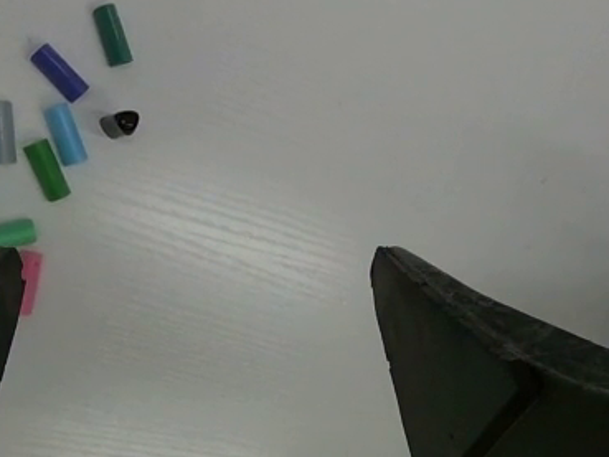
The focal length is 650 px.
**Question:** Depth difference? point (497, 80) vs. point (309, 373). [cm] Round it.
**Answer:** 7

**Question:** What's the 3D distance point (309, 373) to point (195, 160), in cm? Round it.
**Answer:** 15

**Question:** Is point (274, 414) less than 20 cm out from the lens? Reply YES or NO.
**Answer:** NO

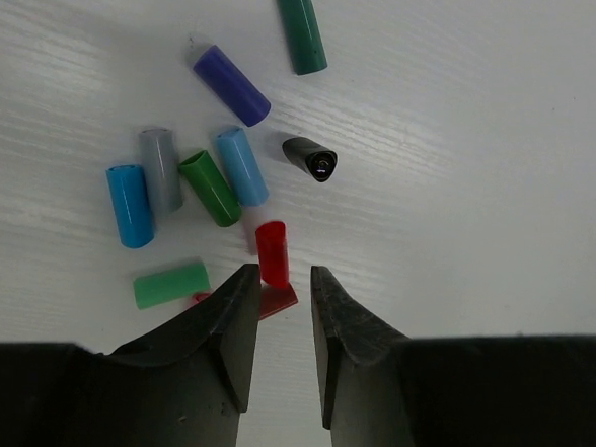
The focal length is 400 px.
**Question:** Depth difference? point (204, 104) vs. point (424, 368). [cm] Round it.
**Answer:** 12

**Question:** What's the 3D distance point (275, 214) to point (96, 19), in cm? Round it.
**Answer:** 10

**Question:** Is point (275, 173) less than 8.3 cm out from the lens? Reply YES or NO.
**Answer:** NO

